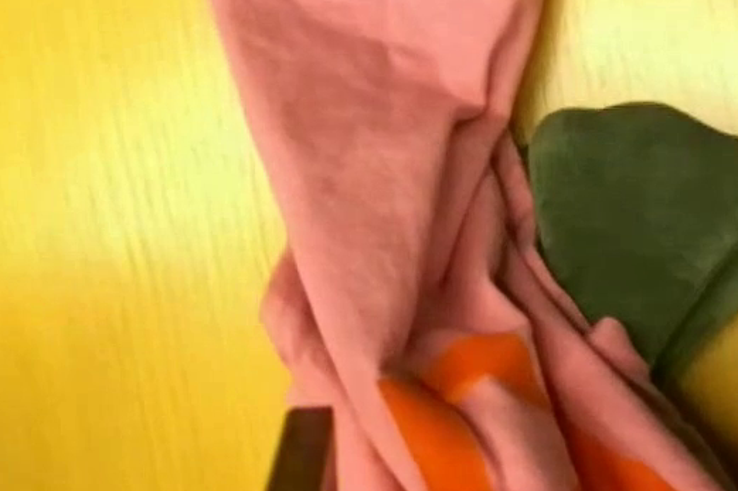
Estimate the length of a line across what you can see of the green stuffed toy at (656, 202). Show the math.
Real size ≈ 6.1 cm
Endpoints: (568, 293), (724, 133)
Size in the image = sqrt((724 - 568)^2 + (293 - 133)^2) = 223 px
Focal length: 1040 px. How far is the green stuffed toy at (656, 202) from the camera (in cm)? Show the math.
Depth = focal length * real size / size in the image = 1040 * 6.1 / 223 = 28.4 cm
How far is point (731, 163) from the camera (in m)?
0.28
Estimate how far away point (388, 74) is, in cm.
30.7
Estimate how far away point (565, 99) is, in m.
0.32
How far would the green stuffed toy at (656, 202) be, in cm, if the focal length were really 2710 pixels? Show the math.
Depth = focal length * real size / size in the image = 2710 * 6.1 / 223 = 74.1 cm
